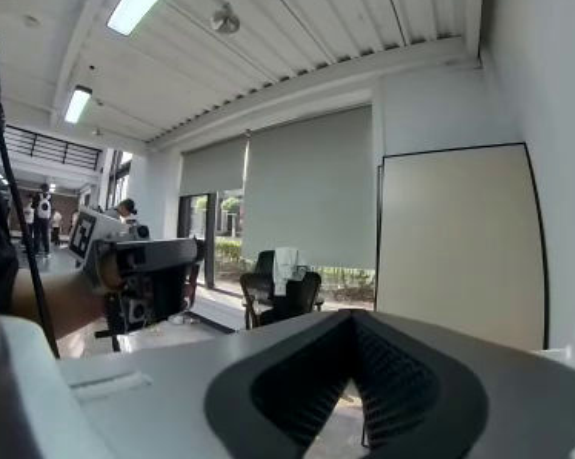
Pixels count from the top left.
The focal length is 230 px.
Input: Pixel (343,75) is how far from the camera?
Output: 1.869 metres
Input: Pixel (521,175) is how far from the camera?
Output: 0.803 metres
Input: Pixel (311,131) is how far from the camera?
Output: 2.426 metres
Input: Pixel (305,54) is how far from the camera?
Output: 1.843 metres
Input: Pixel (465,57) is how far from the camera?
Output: 1.193 metres
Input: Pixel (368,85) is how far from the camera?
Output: 1.820 metres
